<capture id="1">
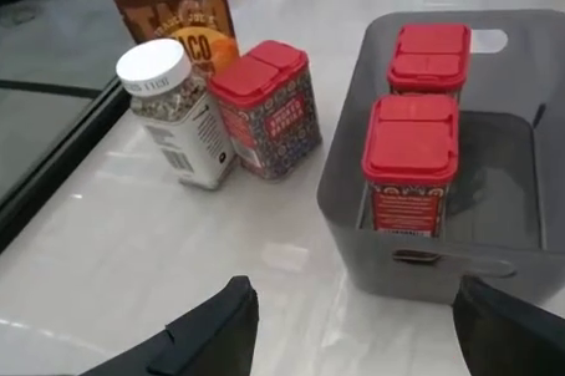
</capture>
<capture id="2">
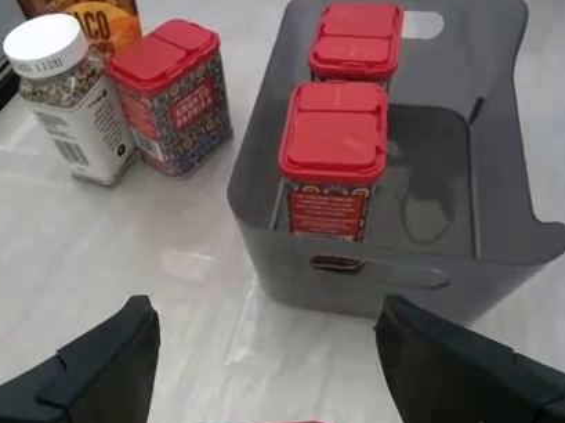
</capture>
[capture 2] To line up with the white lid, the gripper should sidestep left.
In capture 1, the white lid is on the left.
